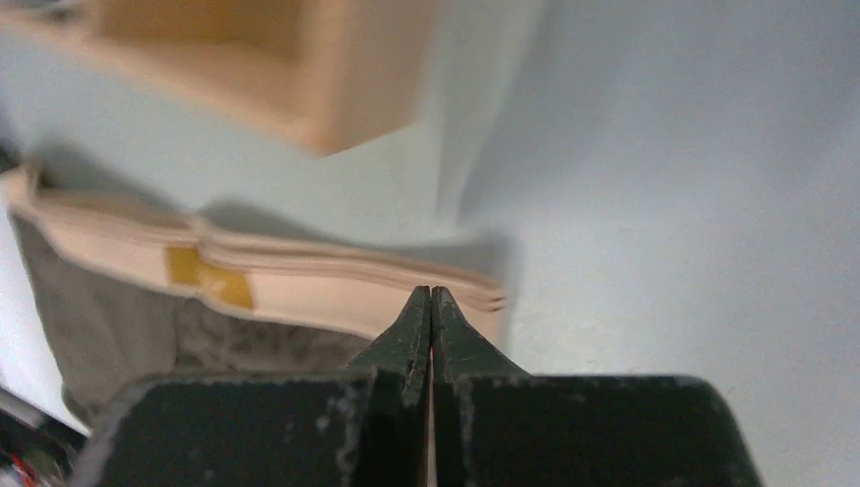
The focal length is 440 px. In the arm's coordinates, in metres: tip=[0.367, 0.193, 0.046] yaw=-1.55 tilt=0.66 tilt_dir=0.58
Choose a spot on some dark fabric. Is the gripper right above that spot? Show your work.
Dark fabric: pixel (127, 332)
Where the gripper would land: (456, 270)
Offset right in the image ≈ -0.225 m
Offset up in the image ≈ -0.079 m
Image right, in the arm's axes = (cos(yaw), sin(yaw)) = (cos(-1.55), sin(-1.55)) = (0.021, -1.000)
Image up, in the arm's axes = (-sin(yaw), cos(yaw)) = (1.000, 0.021)
Move = offset right · image right + offset up · image up = -0.225 · (0.021, -1.000) + (-0.079) · (1.000, 0.021) = (-0.084, 0.223) m
Target = tip + move = (0.367, 0.193) + (-0.084, 0.223) = (0.283, 0.416) m
Distance to move = √((-0.084)² + 0.223²) = 0.238 m
Lined up (within 0.02 m)? 0.238 ≥ 0.02, so no
